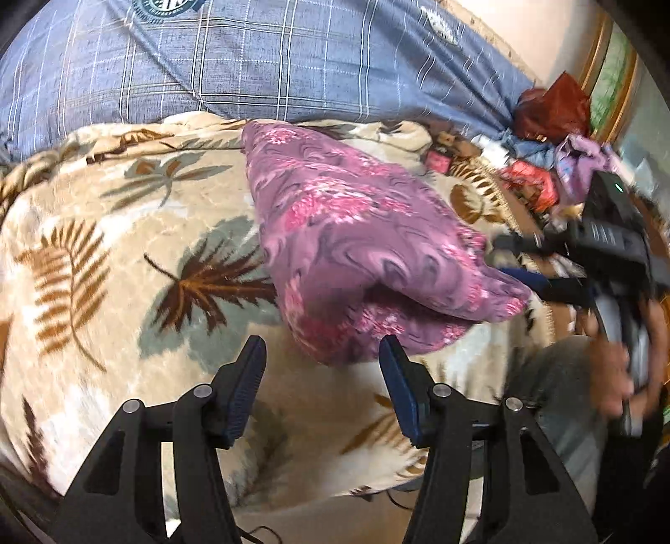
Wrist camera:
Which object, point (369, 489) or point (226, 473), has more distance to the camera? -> point (369, 489)
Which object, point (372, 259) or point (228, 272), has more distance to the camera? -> point (228, 272)
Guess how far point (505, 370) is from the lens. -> approx. 0.208m
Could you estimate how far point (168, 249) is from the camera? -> approx. 0.187m
